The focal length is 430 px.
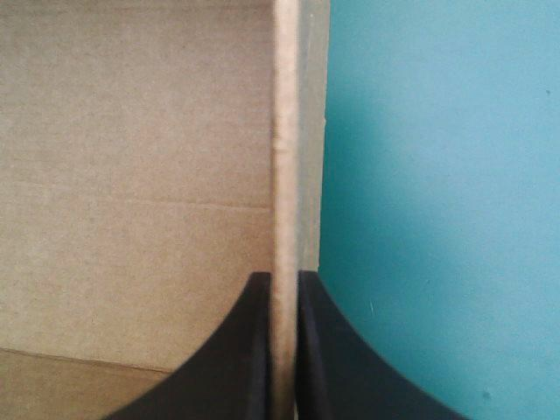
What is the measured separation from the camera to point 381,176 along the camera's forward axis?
0.265 m

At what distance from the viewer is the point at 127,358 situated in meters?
0.188

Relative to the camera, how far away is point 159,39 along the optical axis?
0.548 feet

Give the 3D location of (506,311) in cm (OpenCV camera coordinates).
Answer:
(12.7, 6.8, 24.3)

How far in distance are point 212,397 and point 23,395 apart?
0.497 feet

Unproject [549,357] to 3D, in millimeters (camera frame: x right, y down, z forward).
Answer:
(147, 91, 236)

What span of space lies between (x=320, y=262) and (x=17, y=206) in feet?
0.551

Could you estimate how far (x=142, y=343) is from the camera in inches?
7.34

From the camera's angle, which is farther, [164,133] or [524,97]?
[524,97]

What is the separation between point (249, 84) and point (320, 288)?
0.088 metres

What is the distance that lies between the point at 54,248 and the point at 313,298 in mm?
135

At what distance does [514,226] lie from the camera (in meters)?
0.244

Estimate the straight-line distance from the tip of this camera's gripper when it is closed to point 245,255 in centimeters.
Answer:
5.5

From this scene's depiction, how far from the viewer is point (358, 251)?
0.268 meters

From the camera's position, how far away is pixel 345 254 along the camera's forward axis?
270mm

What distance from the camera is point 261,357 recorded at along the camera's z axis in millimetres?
78

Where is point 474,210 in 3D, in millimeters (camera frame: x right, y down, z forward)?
(112, 12, 250)

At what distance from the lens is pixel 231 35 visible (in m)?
0.163

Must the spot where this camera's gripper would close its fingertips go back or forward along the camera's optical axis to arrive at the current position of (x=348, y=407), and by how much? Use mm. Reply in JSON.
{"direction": "back", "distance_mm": 60}

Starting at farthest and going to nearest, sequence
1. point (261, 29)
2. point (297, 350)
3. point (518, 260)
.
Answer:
point (518, 260) → point (261, 29) → point (297, 350)

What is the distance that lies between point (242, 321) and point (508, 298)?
0.678 ft

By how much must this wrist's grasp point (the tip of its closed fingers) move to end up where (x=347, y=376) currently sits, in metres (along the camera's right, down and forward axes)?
(0.010, -0.001, -0.051)

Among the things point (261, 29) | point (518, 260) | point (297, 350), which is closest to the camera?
point (297, 350)

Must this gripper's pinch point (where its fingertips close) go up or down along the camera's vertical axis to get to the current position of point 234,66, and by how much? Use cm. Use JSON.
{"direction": "up", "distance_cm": 7.9}

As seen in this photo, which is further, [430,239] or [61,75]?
[430,239]

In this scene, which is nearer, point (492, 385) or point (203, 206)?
point (203, 206)

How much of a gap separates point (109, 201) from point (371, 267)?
0.158 m
